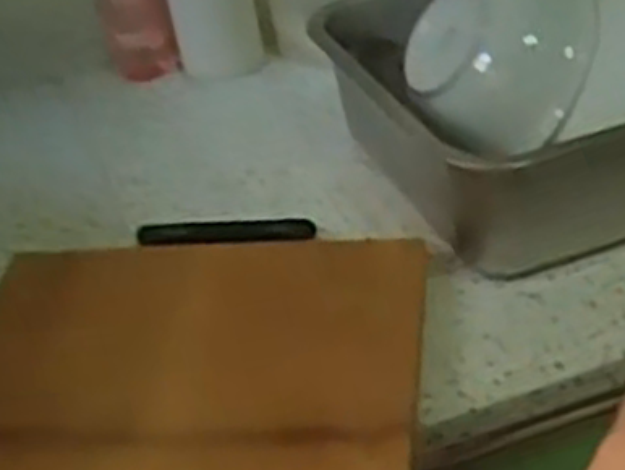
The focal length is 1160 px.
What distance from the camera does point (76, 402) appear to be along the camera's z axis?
0.644m

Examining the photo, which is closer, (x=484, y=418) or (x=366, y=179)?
(x=484, y=418)

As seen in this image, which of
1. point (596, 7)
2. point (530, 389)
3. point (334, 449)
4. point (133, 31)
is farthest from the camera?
point (133, 31)

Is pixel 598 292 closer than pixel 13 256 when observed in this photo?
Yes

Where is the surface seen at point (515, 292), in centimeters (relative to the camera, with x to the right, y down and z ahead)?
(12.7, 3.6, 71.7)

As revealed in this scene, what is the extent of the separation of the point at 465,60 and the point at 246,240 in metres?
0.194

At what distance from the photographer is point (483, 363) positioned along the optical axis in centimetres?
66.4

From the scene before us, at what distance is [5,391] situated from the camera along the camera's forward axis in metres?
0.651

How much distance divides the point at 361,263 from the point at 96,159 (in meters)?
0.256

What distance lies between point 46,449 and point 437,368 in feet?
0.731

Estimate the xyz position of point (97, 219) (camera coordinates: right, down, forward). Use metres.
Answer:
(-0.156, -0.011, 0.850)

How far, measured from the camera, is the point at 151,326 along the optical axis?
0.685 metres

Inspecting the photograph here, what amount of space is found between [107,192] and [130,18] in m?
0.201

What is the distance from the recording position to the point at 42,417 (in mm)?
635

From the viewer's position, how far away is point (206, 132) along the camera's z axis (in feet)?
3.018

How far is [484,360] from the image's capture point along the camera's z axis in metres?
0.667

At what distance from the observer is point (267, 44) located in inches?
43.50

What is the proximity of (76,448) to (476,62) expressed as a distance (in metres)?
0.371

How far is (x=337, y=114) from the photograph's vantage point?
3.050 feet

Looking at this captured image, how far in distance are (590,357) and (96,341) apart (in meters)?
0.288

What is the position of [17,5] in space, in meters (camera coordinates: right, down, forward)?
(-0.259, -0.200, 1.044)

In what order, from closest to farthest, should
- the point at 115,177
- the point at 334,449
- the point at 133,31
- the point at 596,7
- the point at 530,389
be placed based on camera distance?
1. the point at 334,449
2. the point at 530,389
3. the point at 596,7
4. the point at 115,177
5. the point at 133,31
